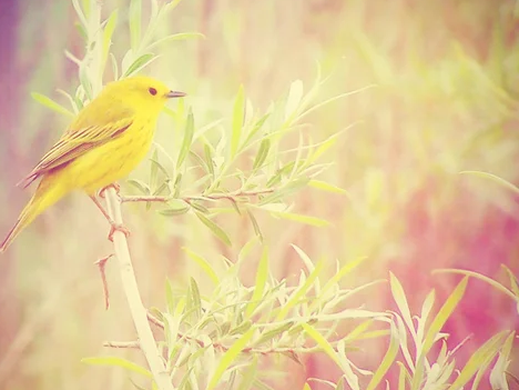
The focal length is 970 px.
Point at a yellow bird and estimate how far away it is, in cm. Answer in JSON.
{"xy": [98, 147], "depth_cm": 48.6}
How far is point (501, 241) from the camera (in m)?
0.529
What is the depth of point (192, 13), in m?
0.541
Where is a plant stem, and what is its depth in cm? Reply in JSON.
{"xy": [196, 197], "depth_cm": 46.2}
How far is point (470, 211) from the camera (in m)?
0.532
